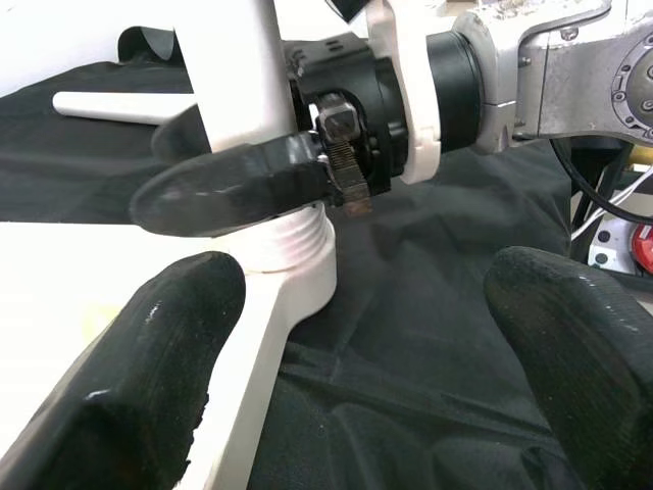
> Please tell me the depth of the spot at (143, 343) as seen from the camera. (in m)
0.063 m
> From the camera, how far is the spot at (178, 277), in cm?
7.9 cm
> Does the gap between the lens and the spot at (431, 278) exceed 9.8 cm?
yep
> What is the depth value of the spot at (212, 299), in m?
0.084 m
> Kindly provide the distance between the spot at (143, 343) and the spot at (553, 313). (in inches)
2.8 in
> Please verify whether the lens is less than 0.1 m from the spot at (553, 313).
yep
